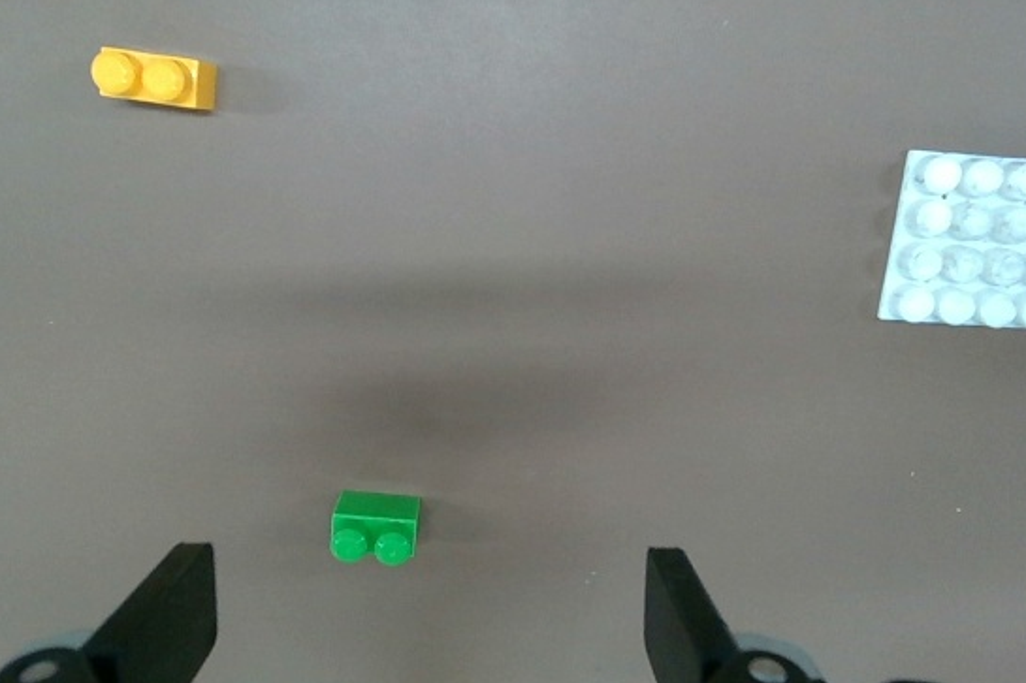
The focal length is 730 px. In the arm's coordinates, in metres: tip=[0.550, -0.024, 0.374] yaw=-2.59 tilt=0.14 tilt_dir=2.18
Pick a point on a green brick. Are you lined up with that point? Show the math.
Green brick: at (375, 524)
Spot straight below the gripper: (460, 252)
Gap right in the image: about -0.069 m
Gap up in the image: about -0.196 m
Image right, in the arm's axes = (cos(yaw), sin(yaw)) = (cos(-2.59), sin(-2.59)) = (-0.852, -0.524)
Image up, in the arm's axes = (-sin(yaw), cos(yaw)) = (0.524, -0.852)
Move = gap right * image right + gap up * image up = -0.069 * (-0.852, -0.524) + (-0.196) * (0.524, -0.852) = (-0.044, 0.203) m
New position = tip + move = (0.550, -0.024) + (-0.044, 0.203) = (0.506, 0.179) m
Distance to move = sqrt((-0.044)^2 + 0.203^2) = 0.208 m
Lined up (within 0.02 m)? 0.208 >= 0.02, so no
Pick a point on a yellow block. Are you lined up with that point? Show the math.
Yellow block: at (138, 76)
Spot straight below the gripper: (460, 252)
Gap right in the image: about -0.199 m
Gap up in the image: about 0.127 m
Image right, in the arm's axes = (cos(yaw), sin(yaw)) = (cos(-2.59), sin(-2.59)) = (-0.852, -0.524)
Image up, in the arm's axes = (-sin(yaw), cos(yaw)) = (0.524, -0.852)
Move = gap right * image right + gap up * image up = -0.199 * (-0.852, -0.524) + 0.127 * (0.524, -0.852) = (0.236, -0.004) m
New position = tip + move = (0.550, -0.024) + (0.236, -0.004) = (0.786, -0.028) m
Distance to move = sqrt(0.236^2 + (-0.004)^2) = 0.236 m
Lined up (within 0.02 m)? 0.236 >= 0.02, so no
